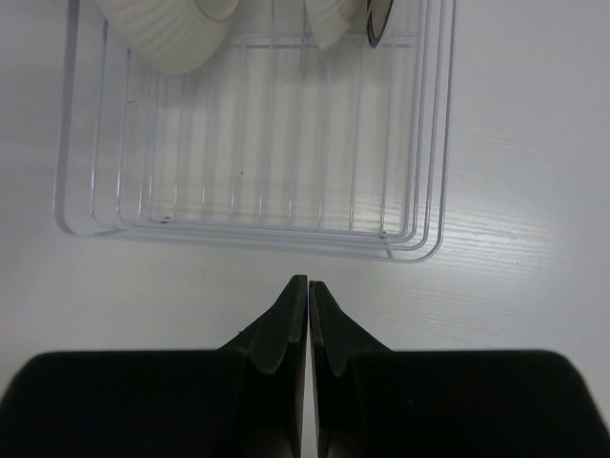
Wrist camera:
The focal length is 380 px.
Q: What depth would a depth sensor at the camera report for the surface at x=28, y=185 in centimeters? Number only.
A: 43.4
Q: How far back from the lens is the surface at x=58, y=128 in centimeters? Number only.
A: 42.9
Q: Between the surface at x=351, y=52 and the surface at x=448, y=407, which is further from where the shot was taken?
A: surface at x=351, y=52
Q: Where along the depth axis is the surface at x=255, y=343, counting from the camera in centimeters? Number only.
A: 8.2
Q: how far is it the surface at x=412, y=33 to the surface at x=28, y=185
Give it in centimeters. Number only.
A: 46.0
